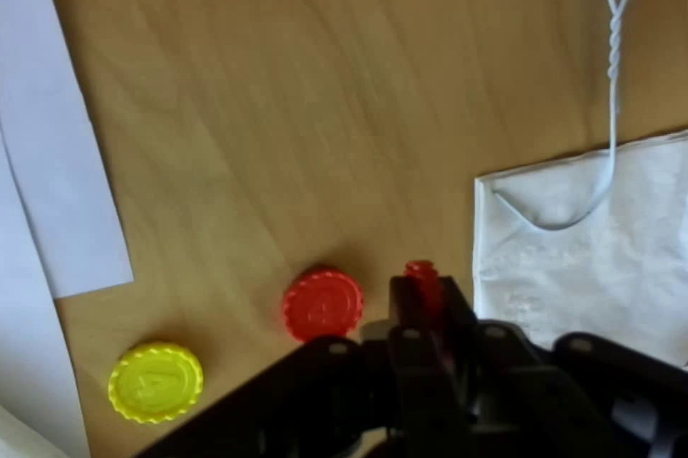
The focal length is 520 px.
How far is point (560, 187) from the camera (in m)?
0.21
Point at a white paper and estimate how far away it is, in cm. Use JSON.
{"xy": [79, 222], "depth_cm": 15.9}
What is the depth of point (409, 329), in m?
0.13
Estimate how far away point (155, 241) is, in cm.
16.9
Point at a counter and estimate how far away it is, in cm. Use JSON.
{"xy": [271, 115], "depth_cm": 16.5}
